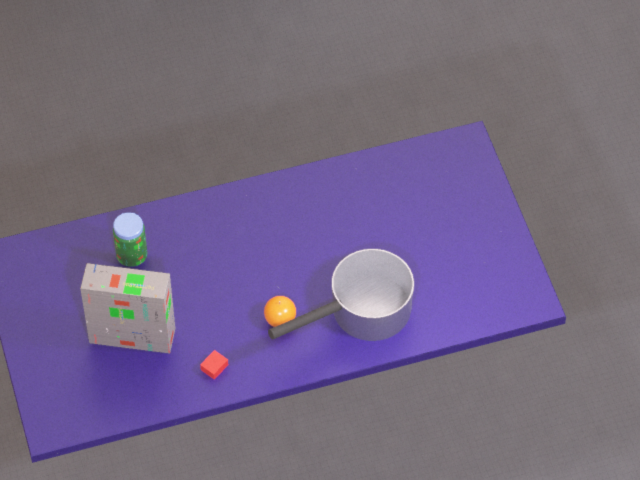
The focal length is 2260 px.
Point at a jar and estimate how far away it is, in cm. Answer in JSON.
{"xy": [129, 239], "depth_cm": 472.7}
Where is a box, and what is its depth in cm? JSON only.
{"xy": [128, 308], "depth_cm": 456.9}
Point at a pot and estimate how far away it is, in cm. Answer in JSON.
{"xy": [364, 297], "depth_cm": 476.5}
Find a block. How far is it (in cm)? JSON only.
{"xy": [214, 364], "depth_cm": 465.4}
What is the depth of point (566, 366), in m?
5.71
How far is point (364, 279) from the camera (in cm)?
479.1
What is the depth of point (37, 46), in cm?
628.8
